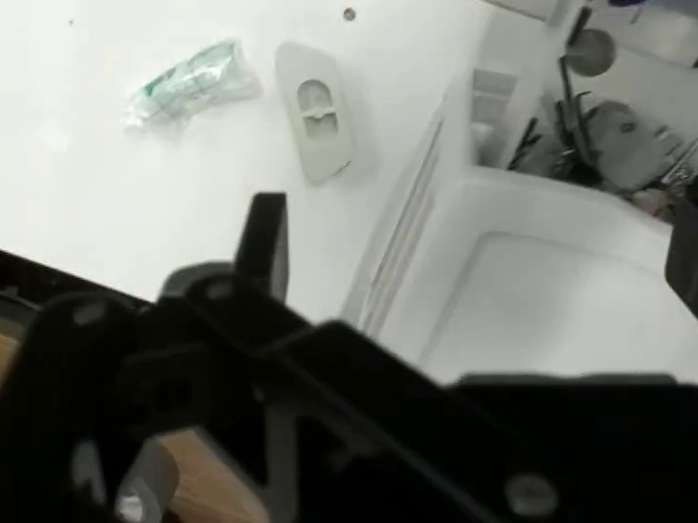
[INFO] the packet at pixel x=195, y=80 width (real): 3.7 cm
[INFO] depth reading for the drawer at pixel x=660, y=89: 30.3 cm
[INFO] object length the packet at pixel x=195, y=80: 8.2 cm
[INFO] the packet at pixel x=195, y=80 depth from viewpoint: 45.0 cm
